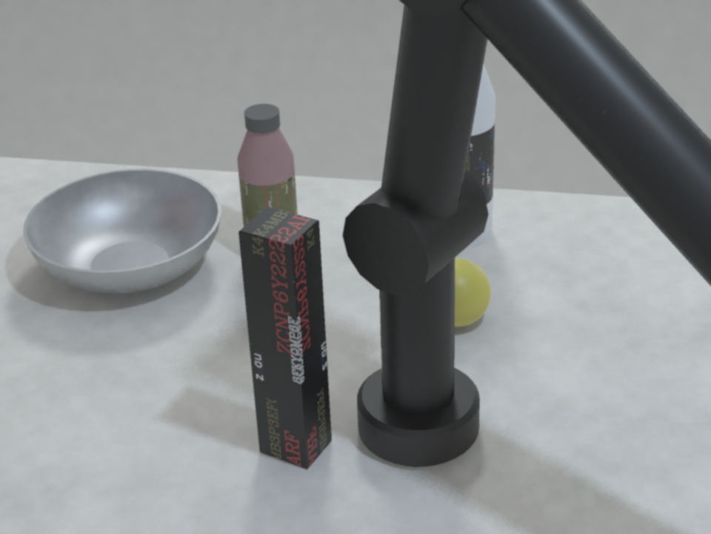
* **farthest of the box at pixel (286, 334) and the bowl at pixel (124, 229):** bowl
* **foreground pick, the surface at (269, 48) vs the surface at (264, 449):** surface at (264, 449)
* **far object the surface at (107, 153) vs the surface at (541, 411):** surface at (107, 153)
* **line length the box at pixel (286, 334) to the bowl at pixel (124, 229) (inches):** 15.1
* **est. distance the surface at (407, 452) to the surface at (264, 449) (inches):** 4.2
